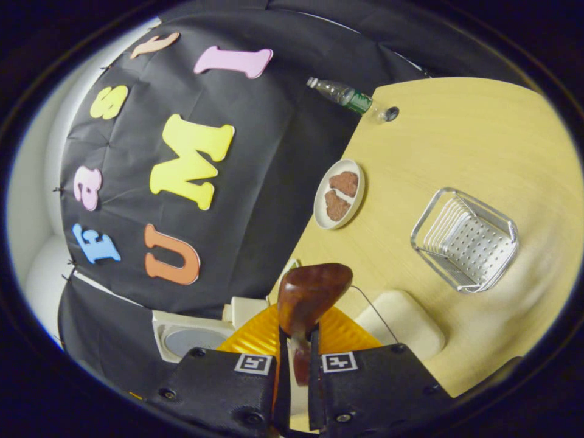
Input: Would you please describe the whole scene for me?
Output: A gripper holds a glossy reddish-brown object near a light wooden table, where there are a metal basket, a plate with two brown pieces on it and a clear bottle with a green label. To the left, a black cloth backdrop is decorated with large colourful letters. The view is wide and curved, with dark edges around it.
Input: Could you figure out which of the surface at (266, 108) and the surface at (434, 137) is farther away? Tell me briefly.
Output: The surface at (266, 108) sits farther back.
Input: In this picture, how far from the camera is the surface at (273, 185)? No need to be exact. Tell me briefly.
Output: 690 mm.
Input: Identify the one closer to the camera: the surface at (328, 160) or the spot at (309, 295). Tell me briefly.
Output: Looks like the spot at (309, 295).
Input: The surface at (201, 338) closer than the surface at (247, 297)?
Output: yes
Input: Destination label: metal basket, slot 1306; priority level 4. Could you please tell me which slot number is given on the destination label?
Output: The slot number given on the label is 1306.
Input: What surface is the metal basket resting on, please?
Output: A light wooden tabletop.
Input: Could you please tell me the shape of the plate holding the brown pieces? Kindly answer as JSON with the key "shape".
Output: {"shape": "oval"}
